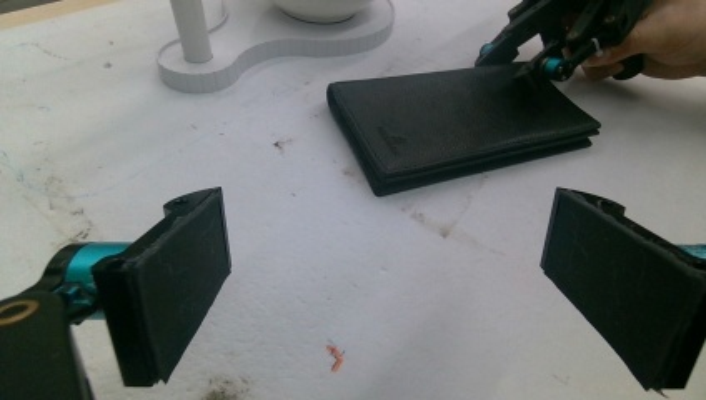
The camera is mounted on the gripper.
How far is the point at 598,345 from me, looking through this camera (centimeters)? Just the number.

17.5

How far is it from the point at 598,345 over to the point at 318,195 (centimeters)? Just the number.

16.3

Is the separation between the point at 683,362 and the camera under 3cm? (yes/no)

no

